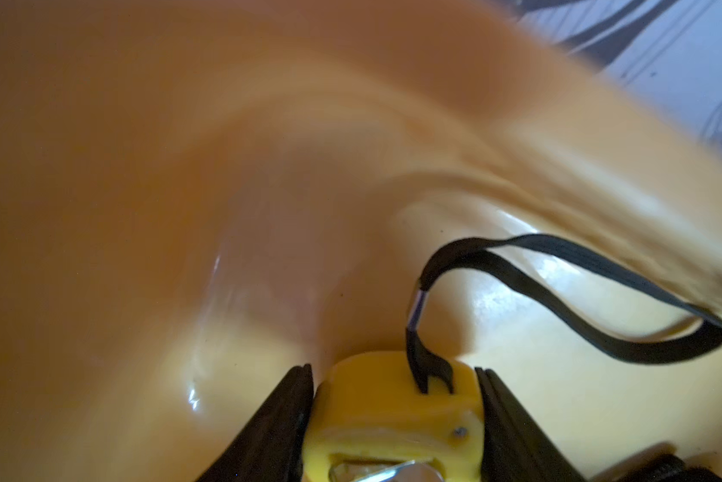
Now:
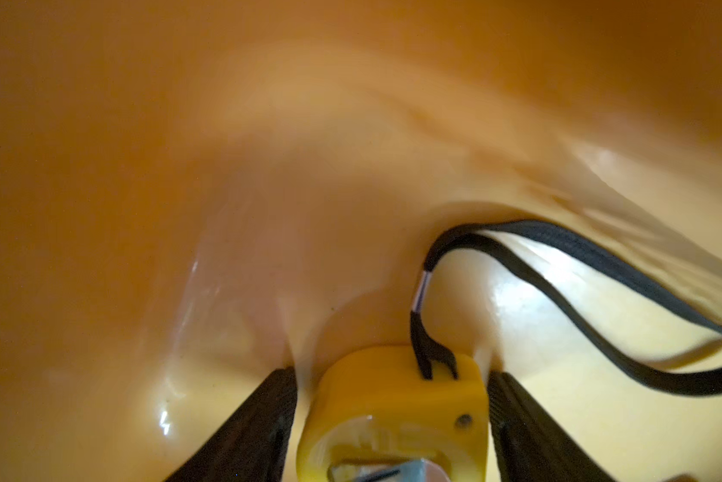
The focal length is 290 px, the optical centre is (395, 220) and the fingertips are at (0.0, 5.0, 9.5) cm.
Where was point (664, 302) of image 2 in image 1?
[647, 290]
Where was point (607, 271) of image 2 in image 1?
[600, 271]
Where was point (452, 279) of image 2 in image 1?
[442, 286]
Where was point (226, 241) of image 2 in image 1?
[245, 237]
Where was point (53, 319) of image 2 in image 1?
[97, 310]
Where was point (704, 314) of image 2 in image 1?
[678, 297]
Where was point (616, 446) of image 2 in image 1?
[600, 417]
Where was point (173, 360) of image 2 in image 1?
[199, 343]
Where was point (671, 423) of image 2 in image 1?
[651, 393]
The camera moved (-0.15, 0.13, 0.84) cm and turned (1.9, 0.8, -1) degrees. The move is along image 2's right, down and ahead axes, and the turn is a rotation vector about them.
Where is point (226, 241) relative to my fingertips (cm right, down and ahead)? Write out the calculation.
Same point in image 1: (245, 237)
Lens distortion: small
Corrected for the turn = (245, 237) rotated by (-1.9, -0.8, 1) degrees = (239, 244)
Disparity in x = 239 - 226 = 13 px
Pixels from centre = 239 - 395 = -156 px
Depth = (focal length * move right - pixels from centre * move ahead) / disparity = (290 * (-0.15) - (-156) * 0.84) / 13 = (-43.5 - (-131.04)) / 13 = 87.54 / 13 = 6.7 cm
Right of the camera = (x - centre x) * depth / focal length = (226 - 395) * 6.7 / 290 = -3.9 cm
Down from the camera = (y - centre y) * depth / focal length = (241 - 220) * 6.7 / 290 = 0.5 cm
From the fingertips = (right, down, depth) - fingertips = (-3.9, 0.5, 6.7) - (0.0, 5.0, 9.5) = (-3.9, -4.5, -2.8) cm
Between the fingers? no
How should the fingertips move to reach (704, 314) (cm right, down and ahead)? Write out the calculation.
Same point in image 1: (678, 297)
Lens distortion: small
Corrected for the turn = (678, 297) rotated by (-1.9, -0.8, 1) degrees = (671, 311)
Disparity in x = 671 - 704 = -33 px
Pixels from centre = 671 - 395 = 276 px
Depth = (focal length * move right - pixels from centre * move ahead) / disparity = (290 * (-0.15) - 276 * 0.84) / (-33) = (-43.5 - 231.84) / (-33) = -275.34 / (-33) = 8.3 cm
Right of the camera ≈ 8.9 cm
Down from the camera ≈ 2.5 cm
From the fingertips = (right, down, depth) - fingertips = (8.9, 2.5, 8.3) - (0.0, 5.0, 9.5) = (8.9, -2.5, -1.2) cm
Between the fingers? no
